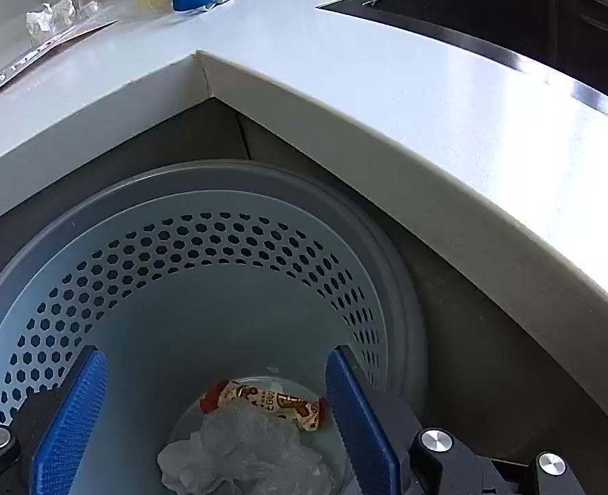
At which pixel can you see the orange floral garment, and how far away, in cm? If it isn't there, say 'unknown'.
unknown
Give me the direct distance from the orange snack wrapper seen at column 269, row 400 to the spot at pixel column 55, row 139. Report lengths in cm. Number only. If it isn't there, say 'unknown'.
29.4
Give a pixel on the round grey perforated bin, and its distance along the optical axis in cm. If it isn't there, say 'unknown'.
column 200, row 173, 26.5 cm
